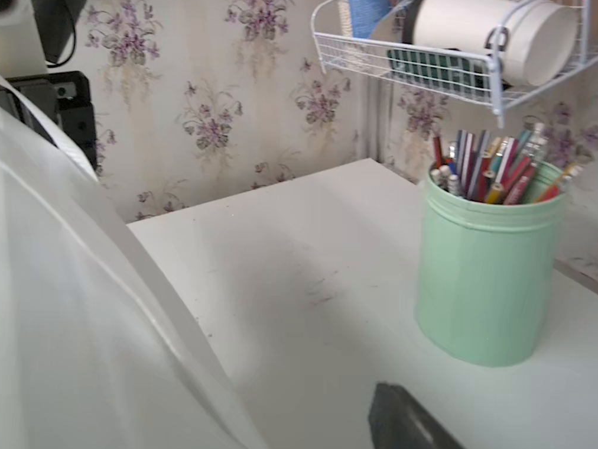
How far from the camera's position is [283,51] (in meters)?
0.696

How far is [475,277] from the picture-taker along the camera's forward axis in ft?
1.250

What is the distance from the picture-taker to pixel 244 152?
74.7 centimetres

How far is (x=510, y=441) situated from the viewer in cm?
36.8

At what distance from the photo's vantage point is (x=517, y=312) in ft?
1.295

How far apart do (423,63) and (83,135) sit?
1.084 ft

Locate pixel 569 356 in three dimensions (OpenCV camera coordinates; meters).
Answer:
(0.235, 0.106, 0.434)

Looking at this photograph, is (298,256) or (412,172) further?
(412,172)

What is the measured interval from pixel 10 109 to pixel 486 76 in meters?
0.363

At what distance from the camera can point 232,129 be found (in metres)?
0.717

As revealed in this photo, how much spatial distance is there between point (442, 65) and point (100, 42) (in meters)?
0.487

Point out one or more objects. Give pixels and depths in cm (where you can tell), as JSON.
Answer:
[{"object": "bag", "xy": [59, 348]}, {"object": "green pencil cup", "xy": [487, 275], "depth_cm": 37.6}]

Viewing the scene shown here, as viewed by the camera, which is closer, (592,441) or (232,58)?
(592,441)

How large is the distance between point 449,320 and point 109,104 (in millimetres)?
555

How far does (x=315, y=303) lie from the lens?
1.613 feet

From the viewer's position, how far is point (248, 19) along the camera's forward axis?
645 millimetres

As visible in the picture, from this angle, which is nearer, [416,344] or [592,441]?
[592,441]

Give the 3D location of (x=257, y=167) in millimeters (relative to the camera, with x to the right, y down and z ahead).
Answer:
(-84, -106, 772)
